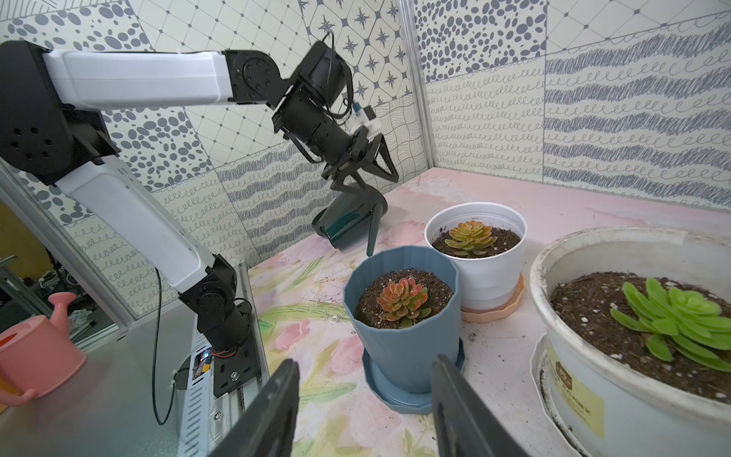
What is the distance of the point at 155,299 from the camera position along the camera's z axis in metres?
0.67

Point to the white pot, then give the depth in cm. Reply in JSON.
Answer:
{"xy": [488, 277], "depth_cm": 31.7}

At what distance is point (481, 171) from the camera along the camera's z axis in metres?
0.82

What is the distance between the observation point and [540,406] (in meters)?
0.27

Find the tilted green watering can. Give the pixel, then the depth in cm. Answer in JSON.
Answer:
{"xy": [345, 229], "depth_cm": 62.5}

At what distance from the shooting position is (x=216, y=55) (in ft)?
1.05

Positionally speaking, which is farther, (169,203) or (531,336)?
(169,203)

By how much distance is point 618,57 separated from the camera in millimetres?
455

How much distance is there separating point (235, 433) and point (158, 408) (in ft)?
1.67

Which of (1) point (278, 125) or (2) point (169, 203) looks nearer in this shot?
(1) point (278, 125)

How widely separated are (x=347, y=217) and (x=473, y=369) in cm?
39.5

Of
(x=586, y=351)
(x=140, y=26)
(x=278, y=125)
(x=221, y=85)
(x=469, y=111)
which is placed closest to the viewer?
(x=586, y=351)

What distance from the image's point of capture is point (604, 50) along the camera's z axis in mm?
466

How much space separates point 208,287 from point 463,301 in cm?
39.2

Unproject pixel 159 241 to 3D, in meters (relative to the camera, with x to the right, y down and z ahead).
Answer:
(-0.292, 0.024, 0.368)

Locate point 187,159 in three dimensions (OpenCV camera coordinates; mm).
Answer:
(-428, -146, 627)

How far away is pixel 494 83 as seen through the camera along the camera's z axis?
0.66 m

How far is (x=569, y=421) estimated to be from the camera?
23.4 centimetres

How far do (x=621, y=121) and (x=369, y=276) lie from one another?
561mm
